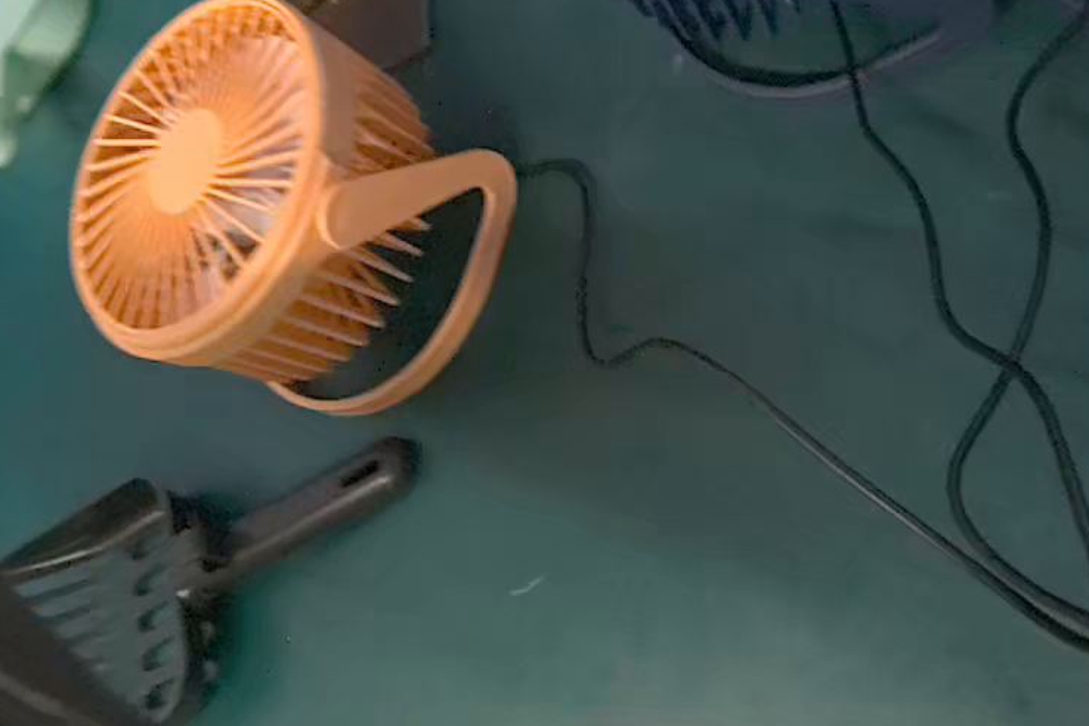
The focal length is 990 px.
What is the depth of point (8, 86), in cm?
62.1
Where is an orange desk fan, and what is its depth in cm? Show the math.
Location: (260, 170)
Edge pixels: (186, 364), (385, 75)
Size in the image = sqrt((385 - 186)^2 + (364 - 75)^2) = 351 px
Actual size: about 12.1 cm
Depth = focal length * actual size / size in the image = 990 * 12.1 / 351 = 34.1 cm
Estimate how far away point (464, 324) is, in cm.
39.4
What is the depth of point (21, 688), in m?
0.184
